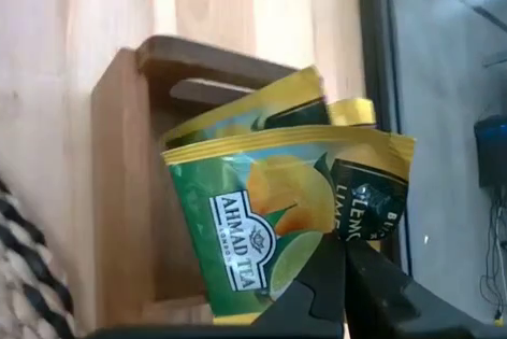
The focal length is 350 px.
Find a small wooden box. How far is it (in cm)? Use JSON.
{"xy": [145, 98], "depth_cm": 11.3}
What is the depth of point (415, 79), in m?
1.862
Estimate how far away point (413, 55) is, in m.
1.871
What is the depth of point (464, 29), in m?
2.318
